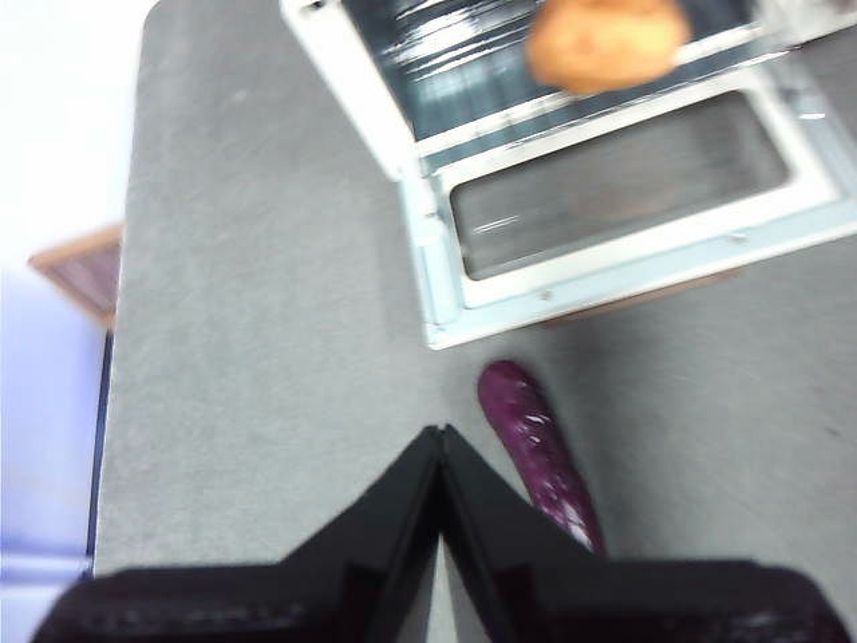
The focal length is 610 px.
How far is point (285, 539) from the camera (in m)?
0.451
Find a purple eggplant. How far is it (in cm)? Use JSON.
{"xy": [538, 457], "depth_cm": 37.3}
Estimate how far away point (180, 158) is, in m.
0.640
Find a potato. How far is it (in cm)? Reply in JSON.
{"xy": [605, 40], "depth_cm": 34.3}
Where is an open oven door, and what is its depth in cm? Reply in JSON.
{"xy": [630, 201], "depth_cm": 46.2}
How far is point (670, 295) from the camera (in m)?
0.427
